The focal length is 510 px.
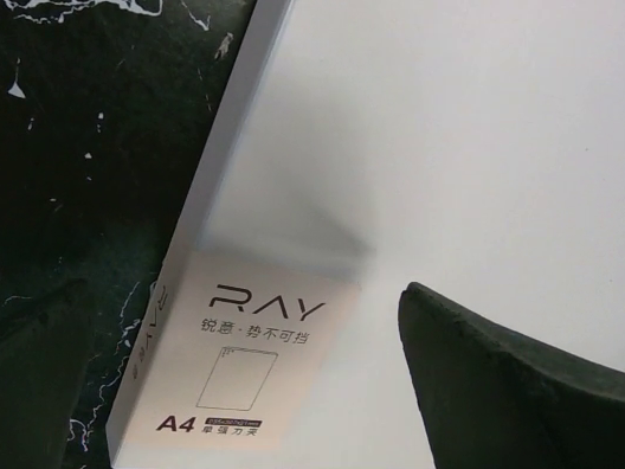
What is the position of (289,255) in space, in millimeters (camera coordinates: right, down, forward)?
(-8, 6, 159)

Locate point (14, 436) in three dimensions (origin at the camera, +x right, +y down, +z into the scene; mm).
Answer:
(-58, 40, 94)

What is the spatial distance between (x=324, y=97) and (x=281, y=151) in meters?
0.02

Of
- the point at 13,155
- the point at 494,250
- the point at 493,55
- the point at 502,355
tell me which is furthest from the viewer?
the point at 494,250

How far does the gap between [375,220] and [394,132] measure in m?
0.03

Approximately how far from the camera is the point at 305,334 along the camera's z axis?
178 mm

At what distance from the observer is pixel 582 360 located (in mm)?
93

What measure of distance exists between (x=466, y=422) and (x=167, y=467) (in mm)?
123

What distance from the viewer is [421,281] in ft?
0.62

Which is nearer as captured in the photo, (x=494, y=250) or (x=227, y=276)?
(x=227, y=276)

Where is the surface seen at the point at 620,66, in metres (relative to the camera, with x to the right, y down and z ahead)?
(0.098, -0.054, 0.174)

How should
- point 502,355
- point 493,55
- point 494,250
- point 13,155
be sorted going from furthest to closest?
point 494,250, point 493,55, point 13,155, point 502,355

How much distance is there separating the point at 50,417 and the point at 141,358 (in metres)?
0.05

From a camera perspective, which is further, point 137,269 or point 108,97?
point 137,269

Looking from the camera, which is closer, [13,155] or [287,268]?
[13,155]

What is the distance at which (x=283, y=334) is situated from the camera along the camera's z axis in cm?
17.5

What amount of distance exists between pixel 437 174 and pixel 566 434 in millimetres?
104

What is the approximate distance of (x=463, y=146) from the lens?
168mm

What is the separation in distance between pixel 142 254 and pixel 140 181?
2.5 cm

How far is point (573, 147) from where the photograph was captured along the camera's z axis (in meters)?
0.18

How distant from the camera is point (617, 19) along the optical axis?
16.5cm

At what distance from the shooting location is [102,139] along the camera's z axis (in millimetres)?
139

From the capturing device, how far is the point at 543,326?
228 millimetres
